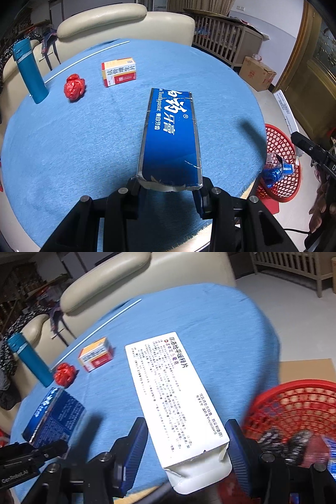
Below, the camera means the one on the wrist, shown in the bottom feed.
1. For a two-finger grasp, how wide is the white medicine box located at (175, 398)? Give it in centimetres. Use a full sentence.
The breadth of the white medicine box located at (175, 398) is about 4.3 cm.
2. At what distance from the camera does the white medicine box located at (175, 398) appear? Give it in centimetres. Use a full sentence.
From the lens, the white medicine box located at (175, 398) is about 11.9 cm away.
